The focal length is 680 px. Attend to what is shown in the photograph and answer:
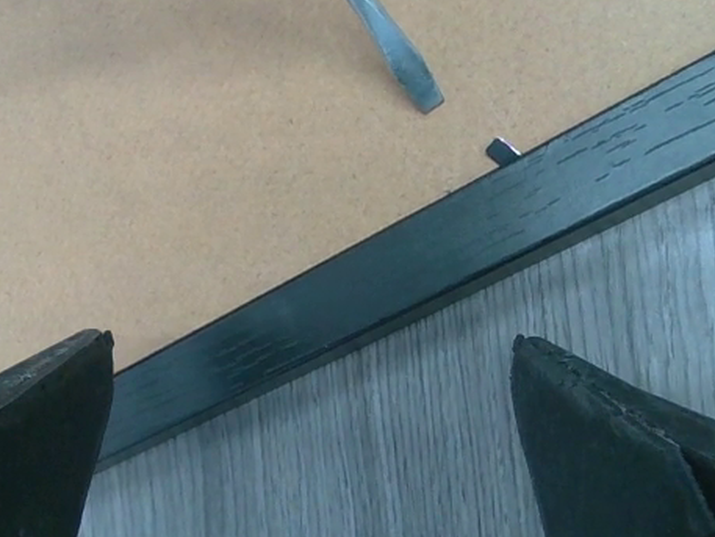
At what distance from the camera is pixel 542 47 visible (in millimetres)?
149

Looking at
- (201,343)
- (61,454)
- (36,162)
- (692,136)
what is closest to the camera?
(61,454)

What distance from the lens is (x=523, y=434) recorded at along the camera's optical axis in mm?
145

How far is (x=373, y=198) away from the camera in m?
0.158

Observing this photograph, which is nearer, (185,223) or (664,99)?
(664,99)

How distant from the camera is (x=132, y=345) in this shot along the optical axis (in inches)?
7.04

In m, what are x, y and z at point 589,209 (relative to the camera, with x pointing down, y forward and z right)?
(-0.012, 0.142, 0.048)

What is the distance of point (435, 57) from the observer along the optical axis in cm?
15.7

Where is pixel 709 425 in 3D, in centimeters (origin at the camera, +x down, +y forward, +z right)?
(2.2, 9.6, 4.9)

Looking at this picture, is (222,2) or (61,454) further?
(222,2)

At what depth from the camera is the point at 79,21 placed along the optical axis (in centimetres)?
19.5

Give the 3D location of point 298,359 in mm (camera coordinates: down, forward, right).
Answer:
(21, 157, -14)

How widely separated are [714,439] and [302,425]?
0.112 meters

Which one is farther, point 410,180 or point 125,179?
point 125,179

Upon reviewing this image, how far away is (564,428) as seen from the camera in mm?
120

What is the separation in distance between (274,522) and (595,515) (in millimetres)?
101

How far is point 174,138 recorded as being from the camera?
180mm

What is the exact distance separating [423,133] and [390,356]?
0.184ft

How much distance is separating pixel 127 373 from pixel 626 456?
4.98 inches

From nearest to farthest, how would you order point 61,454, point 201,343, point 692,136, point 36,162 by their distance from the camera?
1. point 61,454
2. point 692,136
3. point 201,343
4. point 36,162

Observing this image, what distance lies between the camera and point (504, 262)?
0.478 feet

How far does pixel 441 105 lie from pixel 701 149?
0.054m

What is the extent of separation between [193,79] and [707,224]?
0.130 meters
